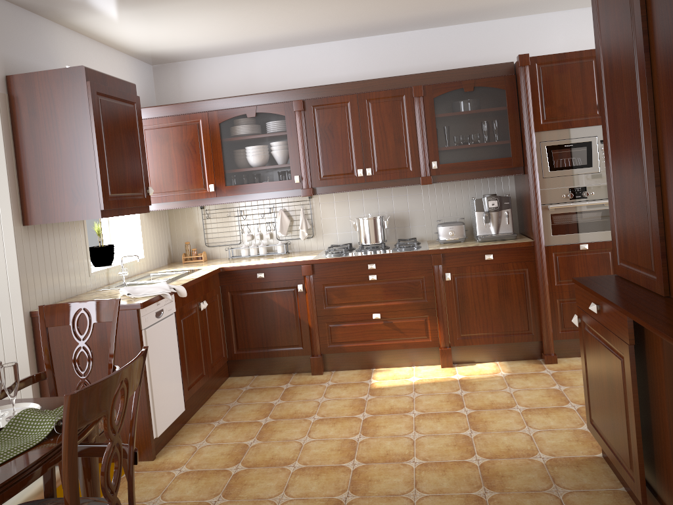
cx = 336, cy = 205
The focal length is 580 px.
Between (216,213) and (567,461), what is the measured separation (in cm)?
313

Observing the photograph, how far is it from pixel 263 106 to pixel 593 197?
7.70 feet

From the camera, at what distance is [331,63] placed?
4591 mm

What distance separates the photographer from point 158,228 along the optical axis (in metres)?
4.60

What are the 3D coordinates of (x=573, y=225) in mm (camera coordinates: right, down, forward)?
(1572, 132, 3854)

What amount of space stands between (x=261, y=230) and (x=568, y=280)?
2.33 meters

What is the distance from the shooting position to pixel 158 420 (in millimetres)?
3024

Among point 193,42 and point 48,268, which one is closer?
point 48,268

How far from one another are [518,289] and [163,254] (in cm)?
271

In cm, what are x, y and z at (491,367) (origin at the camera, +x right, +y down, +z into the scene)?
(104, 107, 387)

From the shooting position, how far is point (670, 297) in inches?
79.2

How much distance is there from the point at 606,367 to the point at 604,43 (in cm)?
129

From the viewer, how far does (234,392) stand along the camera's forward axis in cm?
387

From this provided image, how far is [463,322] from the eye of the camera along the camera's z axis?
3967mm

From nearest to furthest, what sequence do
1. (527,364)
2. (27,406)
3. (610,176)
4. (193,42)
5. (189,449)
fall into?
(27,406) < (610,176) < (189,449) < (527,364) < (193,42)

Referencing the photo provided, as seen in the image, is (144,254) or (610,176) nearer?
(610,176)

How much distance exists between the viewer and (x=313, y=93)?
4169 millimetres

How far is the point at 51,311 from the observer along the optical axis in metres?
2.33

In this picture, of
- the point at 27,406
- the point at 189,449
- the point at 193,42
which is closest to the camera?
the point at 27,406

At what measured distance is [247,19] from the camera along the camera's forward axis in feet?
12.4

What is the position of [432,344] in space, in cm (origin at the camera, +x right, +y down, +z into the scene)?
(66, 95, 400)

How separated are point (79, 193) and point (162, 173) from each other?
137 centimetres

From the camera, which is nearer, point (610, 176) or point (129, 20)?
point (610, 176)
